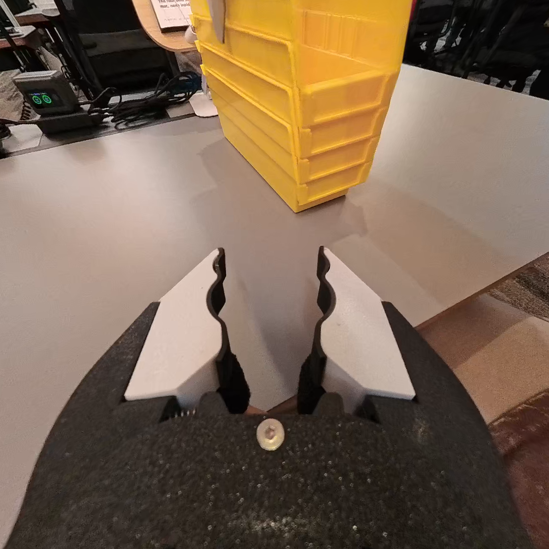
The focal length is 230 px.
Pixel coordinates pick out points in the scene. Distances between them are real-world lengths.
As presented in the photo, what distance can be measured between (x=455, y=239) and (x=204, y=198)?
1.012 ft

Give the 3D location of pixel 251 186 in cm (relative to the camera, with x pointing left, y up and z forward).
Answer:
(3.3, 12.7, 33.1)

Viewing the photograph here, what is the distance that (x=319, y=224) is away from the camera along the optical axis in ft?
0.90

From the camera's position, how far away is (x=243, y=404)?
6.46 inches

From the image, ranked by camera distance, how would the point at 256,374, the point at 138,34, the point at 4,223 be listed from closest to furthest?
the point at 256,374 < the point at 4,223 < the point at 138,34

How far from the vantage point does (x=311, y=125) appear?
19.6cm

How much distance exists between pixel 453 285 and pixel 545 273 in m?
1.30

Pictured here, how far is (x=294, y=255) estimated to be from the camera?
24.8 centimetres

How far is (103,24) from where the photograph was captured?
1.22m

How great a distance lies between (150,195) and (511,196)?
1.557ft

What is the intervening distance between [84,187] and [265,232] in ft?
0.99

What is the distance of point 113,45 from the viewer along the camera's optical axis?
1287 mm

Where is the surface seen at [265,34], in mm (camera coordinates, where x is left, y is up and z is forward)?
(7, 187, 179)

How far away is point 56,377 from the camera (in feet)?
0.60

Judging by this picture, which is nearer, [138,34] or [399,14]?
[399,14]

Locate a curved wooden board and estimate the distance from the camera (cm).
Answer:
[158,34], 37.2 cm

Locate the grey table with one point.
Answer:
(119, 237)

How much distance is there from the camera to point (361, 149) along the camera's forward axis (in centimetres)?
24.3

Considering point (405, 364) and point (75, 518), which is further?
point (405, 364)
